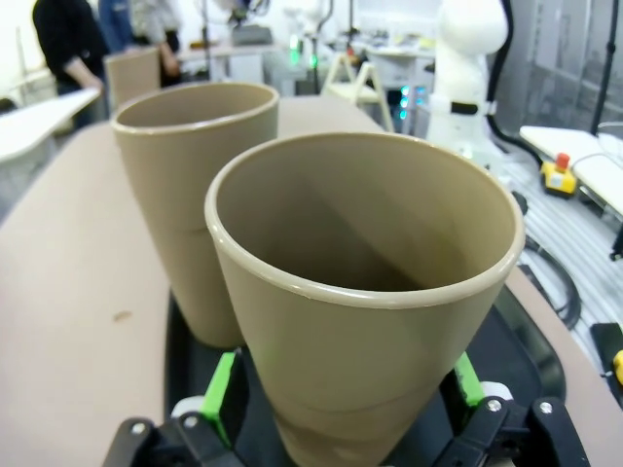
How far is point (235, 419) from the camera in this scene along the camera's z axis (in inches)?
4.23

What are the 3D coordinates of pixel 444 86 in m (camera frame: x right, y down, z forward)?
(0.251, -0.291, 0.596)

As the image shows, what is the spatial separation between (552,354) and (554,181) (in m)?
0.67

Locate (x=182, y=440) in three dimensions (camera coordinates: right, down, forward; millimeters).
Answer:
(-36, 56, 83)

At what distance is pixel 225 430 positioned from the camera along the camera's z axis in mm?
95

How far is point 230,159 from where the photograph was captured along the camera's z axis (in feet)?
0.46

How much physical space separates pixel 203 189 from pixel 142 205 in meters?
0.04

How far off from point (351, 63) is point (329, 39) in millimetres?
387

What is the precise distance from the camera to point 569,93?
2.33 m

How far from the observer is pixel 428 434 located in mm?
179

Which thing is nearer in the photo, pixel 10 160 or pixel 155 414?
pixel 155 414

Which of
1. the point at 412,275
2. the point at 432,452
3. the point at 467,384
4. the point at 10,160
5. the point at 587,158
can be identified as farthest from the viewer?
the point at 587,158

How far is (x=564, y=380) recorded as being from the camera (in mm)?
186

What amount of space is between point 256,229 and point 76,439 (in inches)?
7.68

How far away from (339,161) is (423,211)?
0.107ft

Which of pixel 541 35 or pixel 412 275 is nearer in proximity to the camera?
pixel 412 275

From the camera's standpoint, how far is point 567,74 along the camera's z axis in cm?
226.4

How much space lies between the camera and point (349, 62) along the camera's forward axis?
5.740 feet

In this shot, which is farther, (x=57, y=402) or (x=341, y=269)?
(x=57, y=402)

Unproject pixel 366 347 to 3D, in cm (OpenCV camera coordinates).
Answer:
(1.1, 2.1, 6.6)

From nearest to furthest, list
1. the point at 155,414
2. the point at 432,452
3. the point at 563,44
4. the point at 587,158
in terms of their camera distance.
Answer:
the point at 432,452 → the point at 155,414 → the point at 587,158 → the point at 563,44

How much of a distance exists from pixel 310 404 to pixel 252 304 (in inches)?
1.46

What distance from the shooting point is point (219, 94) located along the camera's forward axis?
0.19 metres
